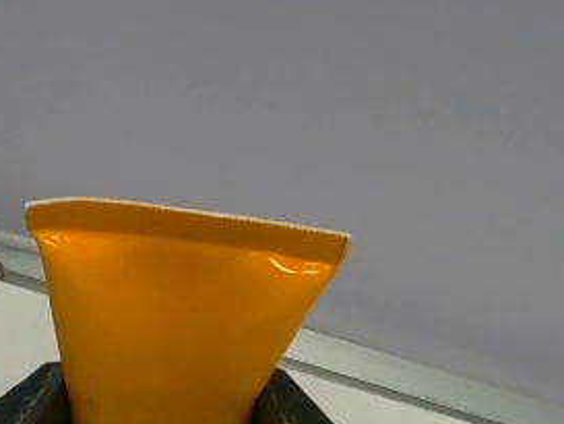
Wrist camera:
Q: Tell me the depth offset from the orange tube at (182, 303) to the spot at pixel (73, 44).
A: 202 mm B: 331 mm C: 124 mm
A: A
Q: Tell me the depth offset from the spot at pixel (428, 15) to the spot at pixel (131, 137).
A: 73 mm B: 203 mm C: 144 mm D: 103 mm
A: A
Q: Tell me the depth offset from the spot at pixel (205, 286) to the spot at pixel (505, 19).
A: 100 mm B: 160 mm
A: B
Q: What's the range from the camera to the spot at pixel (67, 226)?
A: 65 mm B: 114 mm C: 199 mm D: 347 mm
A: B
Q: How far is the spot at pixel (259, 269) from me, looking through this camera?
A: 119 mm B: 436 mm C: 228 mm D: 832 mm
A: A
